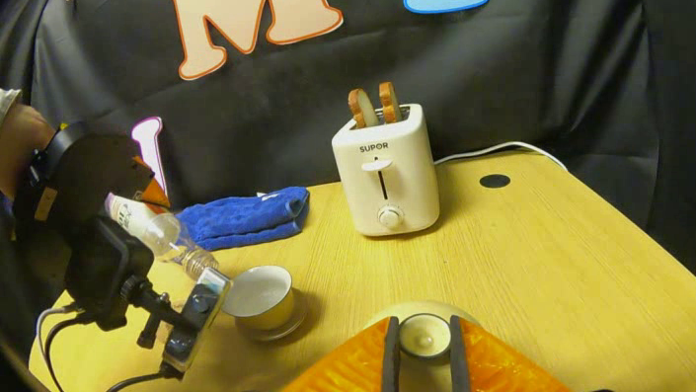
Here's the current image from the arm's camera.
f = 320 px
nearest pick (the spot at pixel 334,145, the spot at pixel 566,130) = the spot at pixel 334,145
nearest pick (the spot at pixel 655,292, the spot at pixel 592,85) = the spot at pixel 655,292
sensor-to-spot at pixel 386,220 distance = 413 mm
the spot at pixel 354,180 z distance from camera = 414 mm
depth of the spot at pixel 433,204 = 418 mm
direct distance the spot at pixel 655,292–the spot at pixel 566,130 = 454 mm
